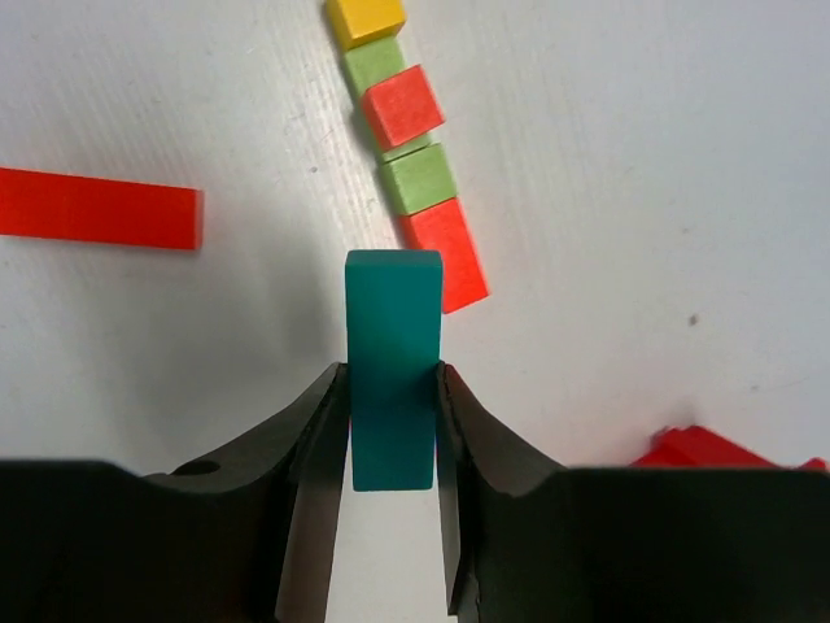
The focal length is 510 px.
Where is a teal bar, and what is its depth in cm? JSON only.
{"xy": [393, 312], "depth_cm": 13.5}
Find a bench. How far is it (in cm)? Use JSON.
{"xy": [623, 195], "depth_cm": 27.9}
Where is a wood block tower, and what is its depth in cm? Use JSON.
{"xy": [402, 105], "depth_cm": 20.6}
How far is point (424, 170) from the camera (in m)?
0.226
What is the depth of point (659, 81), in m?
0.270
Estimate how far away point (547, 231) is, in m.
0.272
